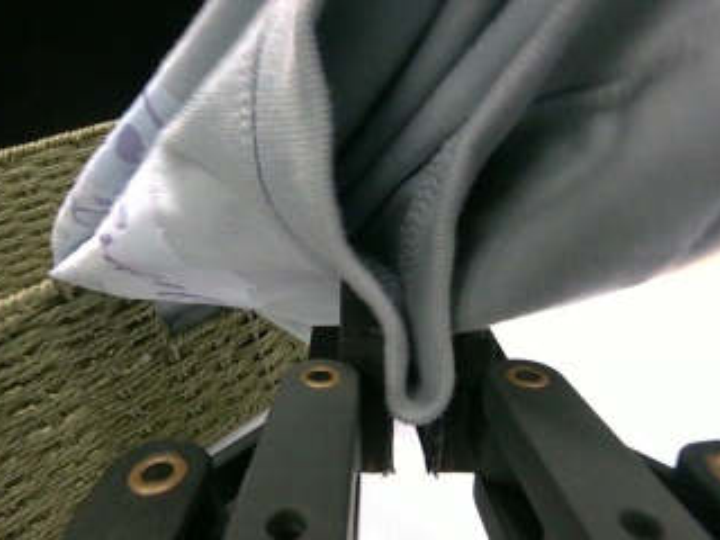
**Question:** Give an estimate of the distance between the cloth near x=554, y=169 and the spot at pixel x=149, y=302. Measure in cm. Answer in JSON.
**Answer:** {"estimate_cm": 18}

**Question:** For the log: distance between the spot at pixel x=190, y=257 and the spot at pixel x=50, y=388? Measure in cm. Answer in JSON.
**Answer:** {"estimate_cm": 14}

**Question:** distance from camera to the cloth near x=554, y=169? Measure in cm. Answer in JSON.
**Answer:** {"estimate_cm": 7}

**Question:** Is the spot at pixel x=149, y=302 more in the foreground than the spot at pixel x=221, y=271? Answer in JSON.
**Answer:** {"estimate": false}

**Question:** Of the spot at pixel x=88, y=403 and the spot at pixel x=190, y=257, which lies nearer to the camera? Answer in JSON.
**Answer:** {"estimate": "spot at pixel x=190, y=257"}

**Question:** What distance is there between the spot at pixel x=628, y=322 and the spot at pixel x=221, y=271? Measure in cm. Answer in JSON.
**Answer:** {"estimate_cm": 28}

